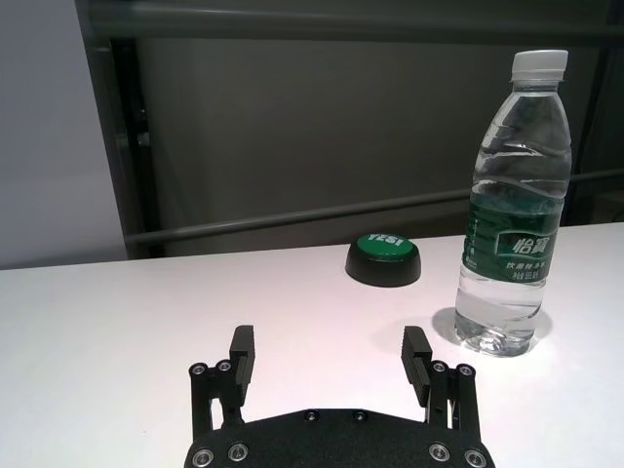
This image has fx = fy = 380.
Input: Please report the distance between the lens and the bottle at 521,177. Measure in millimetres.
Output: 256 millimetres.
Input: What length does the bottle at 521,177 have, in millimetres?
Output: 220 millimetres.
